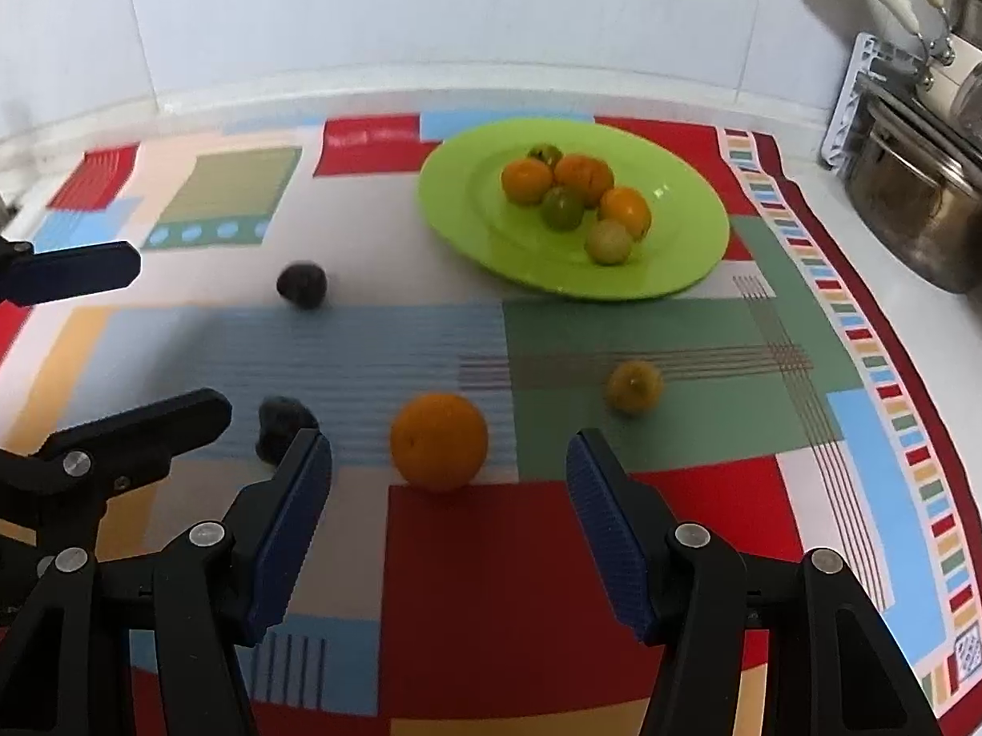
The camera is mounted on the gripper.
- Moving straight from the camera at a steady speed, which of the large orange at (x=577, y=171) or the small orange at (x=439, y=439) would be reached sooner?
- The small orange
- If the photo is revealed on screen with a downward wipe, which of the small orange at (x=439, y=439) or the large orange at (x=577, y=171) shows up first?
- The large orange
